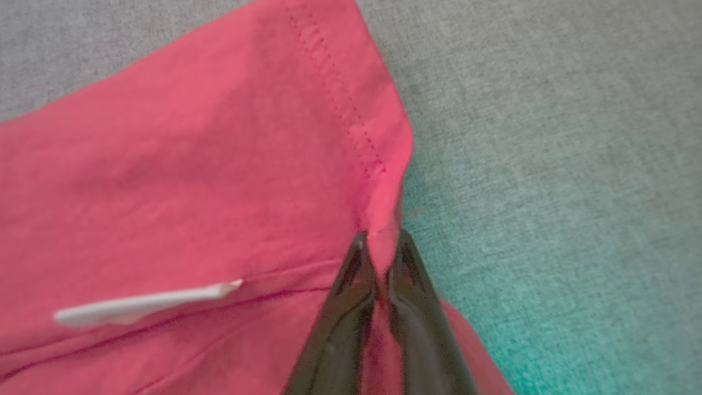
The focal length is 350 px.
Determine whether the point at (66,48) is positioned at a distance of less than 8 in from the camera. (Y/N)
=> Y
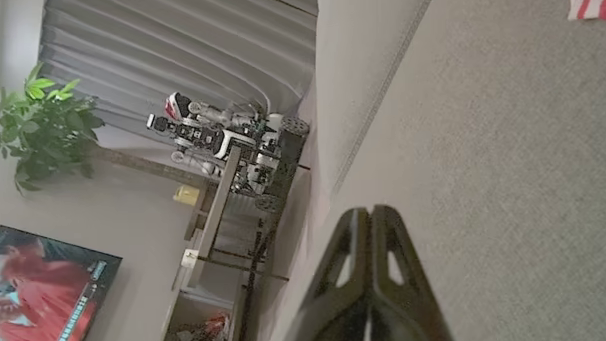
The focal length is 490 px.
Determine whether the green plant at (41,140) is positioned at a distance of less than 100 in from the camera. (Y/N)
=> N
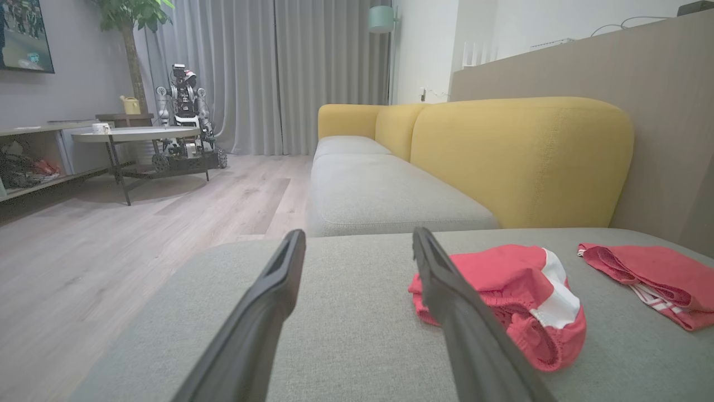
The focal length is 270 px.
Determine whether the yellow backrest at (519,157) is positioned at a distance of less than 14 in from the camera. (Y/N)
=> N
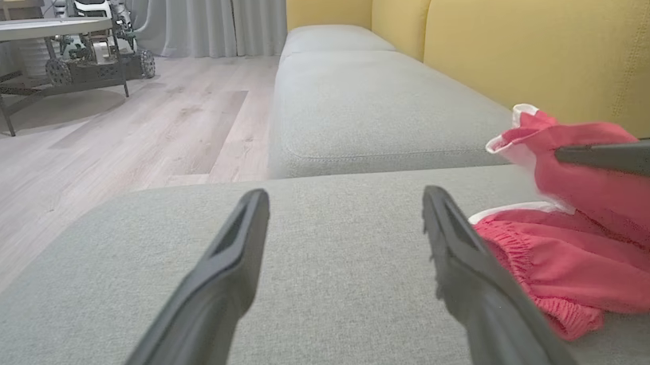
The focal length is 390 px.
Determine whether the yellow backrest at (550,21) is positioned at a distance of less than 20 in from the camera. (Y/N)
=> N
